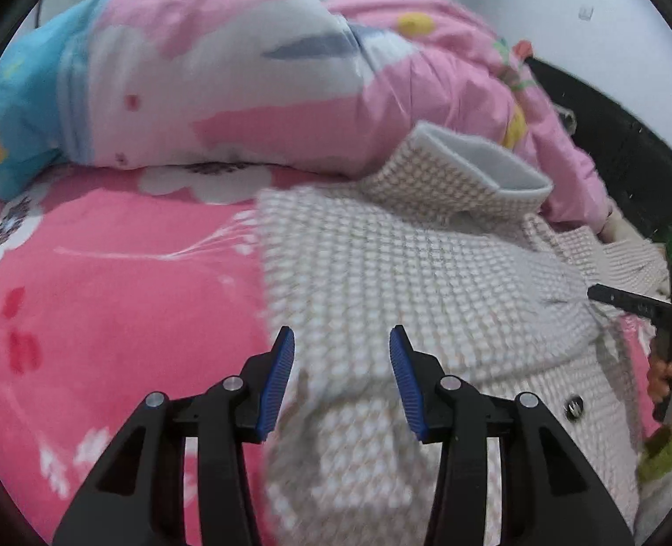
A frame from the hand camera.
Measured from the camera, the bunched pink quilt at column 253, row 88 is 191 millimetres away.
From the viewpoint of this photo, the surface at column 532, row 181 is 244 millimetres away.
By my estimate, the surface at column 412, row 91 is 217 millimetres from the camera.
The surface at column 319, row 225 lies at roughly 231 millimetres from the camera.
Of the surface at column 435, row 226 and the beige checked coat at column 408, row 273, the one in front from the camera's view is the beige checked coat at column 408, row 273.
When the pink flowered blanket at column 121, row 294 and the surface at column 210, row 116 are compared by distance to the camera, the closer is the pink flowered blanket at column 121, row 294.
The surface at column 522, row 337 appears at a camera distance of 188 millimetres.
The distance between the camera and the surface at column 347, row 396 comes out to 137 millimetres.
